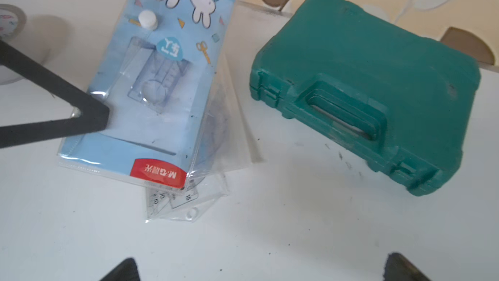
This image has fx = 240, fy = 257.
Of the two, the tape roll @ (1, 19) and the green case, the farther is the tape roll.
The physical width of the green case comes out to 23.2 cm.
